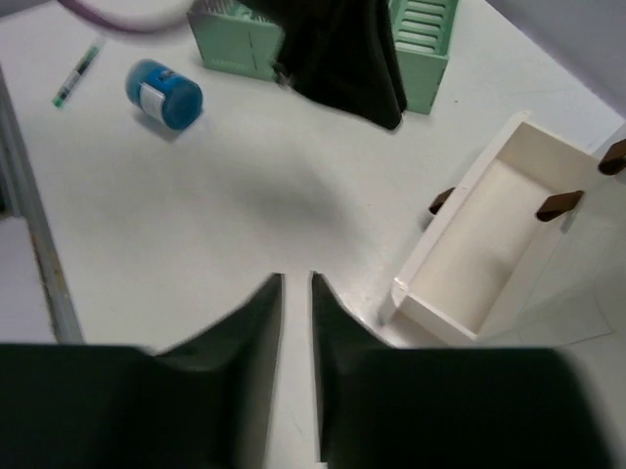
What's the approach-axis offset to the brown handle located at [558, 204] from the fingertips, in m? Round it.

0.14 m.

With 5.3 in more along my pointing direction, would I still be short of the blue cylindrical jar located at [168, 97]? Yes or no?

Yes.

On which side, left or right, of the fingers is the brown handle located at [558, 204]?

Right.

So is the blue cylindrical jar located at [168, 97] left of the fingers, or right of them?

Left.

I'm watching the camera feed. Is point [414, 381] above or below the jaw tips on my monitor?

Below.

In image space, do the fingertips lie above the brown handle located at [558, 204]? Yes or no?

No.

